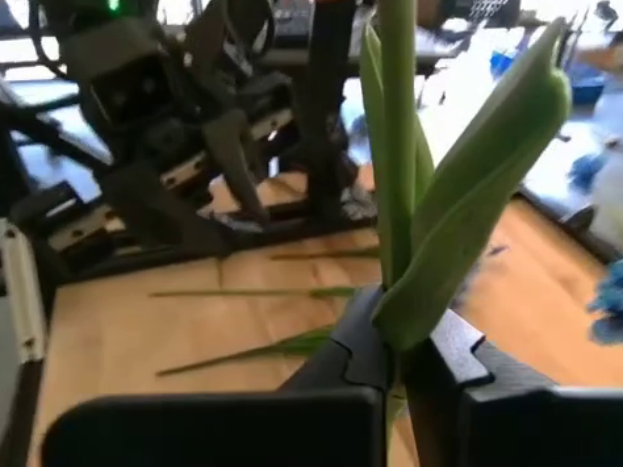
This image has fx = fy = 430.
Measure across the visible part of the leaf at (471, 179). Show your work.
Physical size ≈ 1.4 cm
Edge pixels: (442, 161), (506, 202)
Size in the image = sqrt((506 - 442)^2 + (202 - 161)^2) = 76 px
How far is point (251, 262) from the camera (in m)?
0.589
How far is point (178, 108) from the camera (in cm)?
25.8
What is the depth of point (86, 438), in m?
0.035
